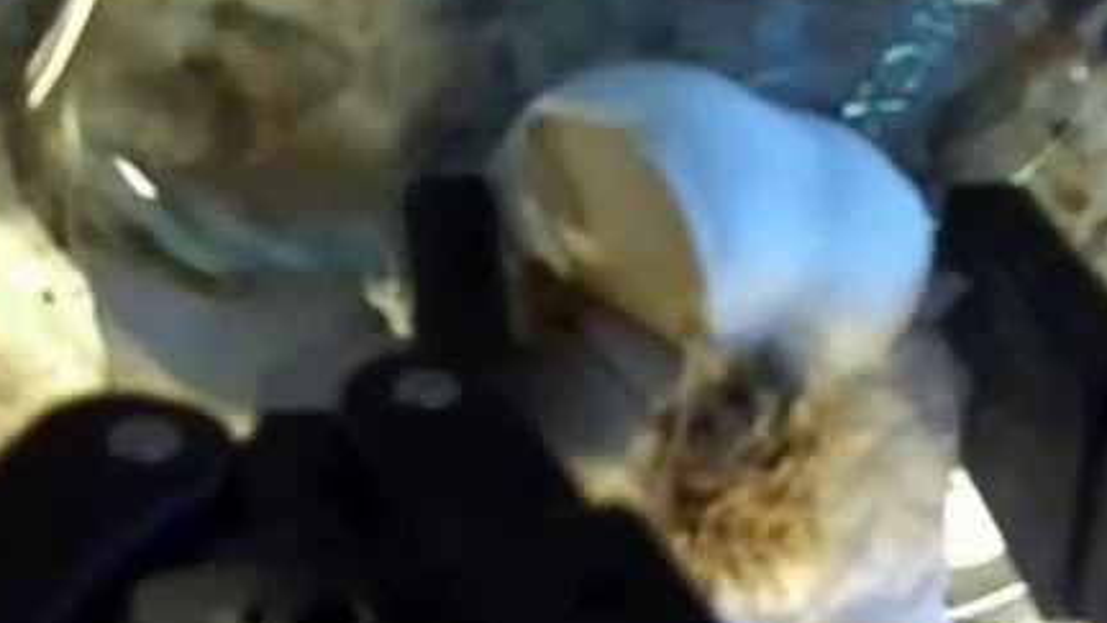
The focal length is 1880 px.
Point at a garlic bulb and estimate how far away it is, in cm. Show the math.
Position in the image: (716, 208)
Endpoints: (514, 133), (919, 300)
Apparent size = √((919 − 514)² + (300 − 133)²) = 438 px
Real size ≈ 3.5 cm
Depth = focal length × real size / apparent size = 1880 × 3.5 / 438 = 15.0 cm
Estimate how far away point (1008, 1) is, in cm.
16.9
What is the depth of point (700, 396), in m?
0.147
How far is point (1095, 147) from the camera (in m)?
0.176
